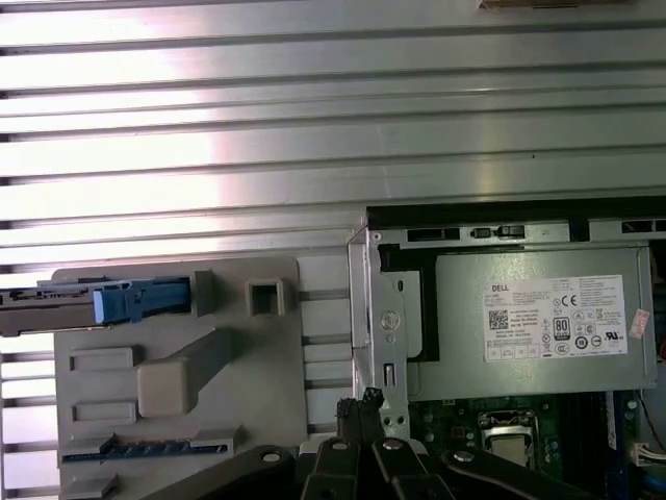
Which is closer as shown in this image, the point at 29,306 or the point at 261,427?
the point at 29,306

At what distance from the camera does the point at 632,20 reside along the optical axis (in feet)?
1.264

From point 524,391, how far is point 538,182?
233mm

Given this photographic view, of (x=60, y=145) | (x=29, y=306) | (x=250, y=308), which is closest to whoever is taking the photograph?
(x=29, y=306)

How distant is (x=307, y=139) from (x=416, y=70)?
0.395ft

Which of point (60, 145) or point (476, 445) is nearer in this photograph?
point (476, 445)

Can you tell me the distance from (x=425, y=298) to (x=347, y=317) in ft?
0.572

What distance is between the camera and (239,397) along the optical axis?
14.23 inches

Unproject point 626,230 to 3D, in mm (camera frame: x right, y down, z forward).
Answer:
(152, -12, 210)

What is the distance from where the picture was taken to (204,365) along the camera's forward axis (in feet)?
0.892

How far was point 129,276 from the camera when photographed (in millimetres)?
363

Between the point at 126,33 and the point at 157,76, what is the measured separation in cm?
4.9

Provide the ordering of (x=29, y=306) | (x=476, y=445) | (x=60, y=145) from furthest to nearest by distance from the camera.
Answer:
(x=60, y=145), (x=476, y=445), (x=29, y=306)

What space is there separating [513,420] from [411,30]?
361 millimetres

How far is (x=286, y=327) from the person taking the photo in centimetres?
36.5

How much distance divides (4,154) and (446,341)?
414mm

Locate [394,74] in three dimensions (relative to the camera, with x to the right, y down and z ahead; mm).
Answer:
(57, -167, 380)

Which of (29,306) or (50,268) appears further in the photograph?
(50,268)

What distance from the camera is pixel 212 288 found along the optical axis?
36.3cm

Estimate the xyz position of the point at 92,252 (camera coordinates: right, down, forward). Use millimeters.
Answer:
(-218, -2, 370)

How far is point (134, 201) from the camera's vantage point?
1.219ft

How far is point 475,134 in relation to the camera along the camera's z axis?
380 mm

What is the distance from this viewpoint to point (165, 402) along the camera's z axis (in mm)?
223
